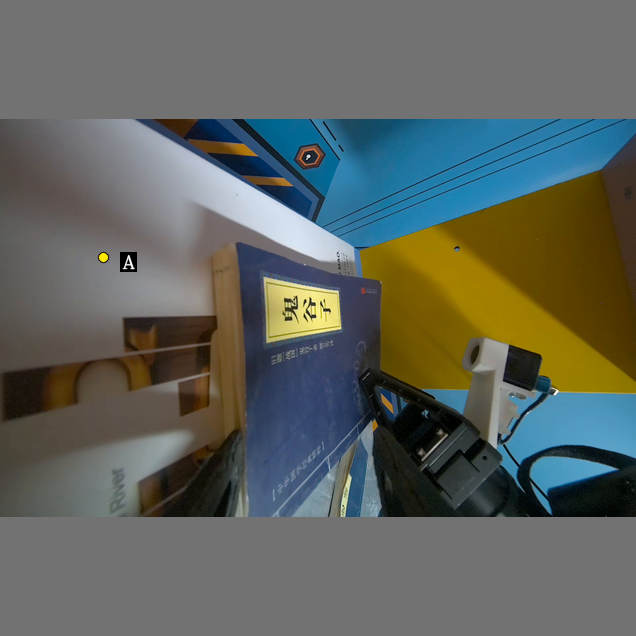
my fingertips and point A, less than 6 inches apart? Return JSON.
{"estimate": true}
